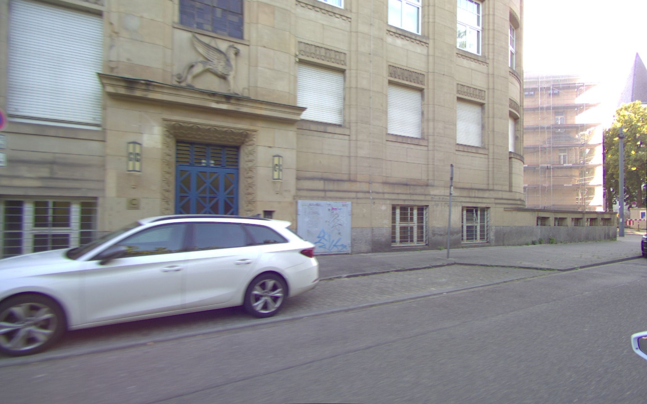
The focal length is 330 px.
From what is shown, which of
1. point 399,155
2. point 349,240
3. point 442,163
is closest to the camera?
point 349,240

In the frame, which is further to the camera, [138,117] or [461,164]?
[461,164]

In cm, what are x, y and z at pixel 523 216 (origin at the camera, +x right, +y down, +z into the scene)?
(876, 51, 1469)

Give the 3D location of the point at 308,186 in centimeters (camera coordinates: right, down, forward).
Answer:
(-51, -52, 988)

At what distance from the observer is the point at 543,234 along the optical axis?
15.3 metres

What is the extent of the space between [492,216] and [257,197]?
988 cm

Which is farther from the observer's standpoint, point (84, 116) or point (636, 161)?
point (636, 161)

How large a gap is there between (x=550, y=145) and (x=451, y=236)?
1210 inches

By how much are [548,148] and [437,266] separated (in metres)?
34.5

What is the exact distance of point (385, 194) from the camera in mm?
11148

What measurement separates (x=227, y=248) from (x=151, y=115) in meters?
4.96

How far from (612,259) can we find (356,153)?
893 cm

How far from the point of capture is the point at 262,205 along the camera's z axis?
9.09 m

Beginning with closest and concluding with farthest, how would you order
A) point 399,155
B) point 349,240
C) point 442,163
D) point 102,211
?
point 102,211 < point 349,240 < point 399,155 < point 442,163

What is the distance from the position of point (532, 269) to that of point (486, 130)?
7.09 metres

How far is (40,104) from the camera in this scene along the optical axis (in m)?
7.27

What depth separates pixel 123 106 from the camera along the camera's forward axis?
7.60m

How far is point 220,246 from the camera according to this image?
15.0 ft

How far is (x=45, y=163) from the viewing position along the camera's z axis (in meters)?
7.03

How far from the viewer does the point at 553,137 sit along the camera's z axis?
34277 millimetres

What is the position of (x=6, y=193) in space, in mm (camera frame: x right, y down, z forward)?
(-6594, -217, 6857)

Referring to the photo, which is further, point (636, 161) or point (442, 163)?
point (636, 161)

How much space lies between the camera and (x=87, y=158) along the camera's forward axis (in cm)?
751
